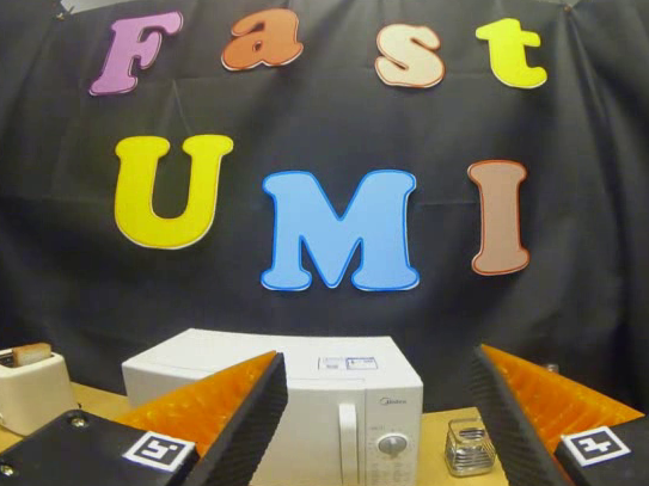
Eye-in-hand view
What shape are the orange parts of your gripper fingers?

Roughly triangular

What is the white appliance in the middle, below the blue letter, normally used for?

It is a microwave, normally used for heating food.

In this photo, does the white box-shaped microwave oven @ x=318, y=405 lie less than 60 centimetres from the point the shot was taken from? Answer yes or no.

Yes.

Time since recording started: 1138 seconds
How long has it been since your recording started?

It has been 1138 seconds since the recording started.

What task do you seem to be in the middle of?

I can't tell for sure, but my open, empty gripper is facing a microwave, so I may be about to use it.

